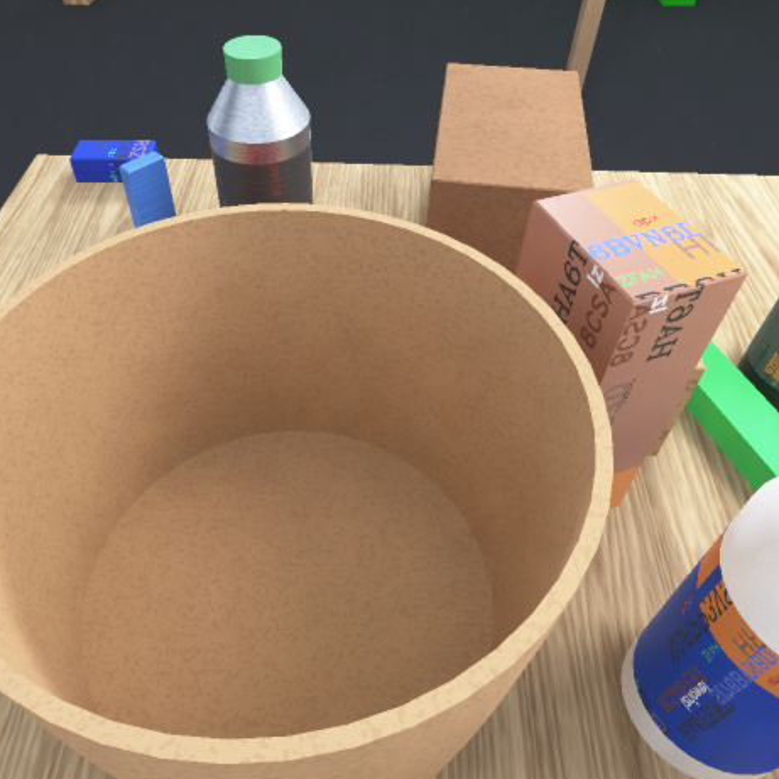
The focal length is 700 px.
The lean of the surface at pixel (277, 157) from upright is 0 degrees.
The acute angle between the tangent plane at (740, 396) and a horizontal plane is 0 degrees.
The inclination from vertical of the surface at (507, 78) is 90 degrees.
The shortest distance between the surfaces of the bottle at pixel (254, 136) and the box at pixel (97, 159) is 8.6 centimetres.
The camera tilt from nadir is 42 degrees.
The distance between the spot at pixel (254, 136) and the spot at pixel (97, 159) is 17.6 centimetres.
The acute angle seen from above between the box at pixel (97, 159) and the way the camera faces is 85 degrees.
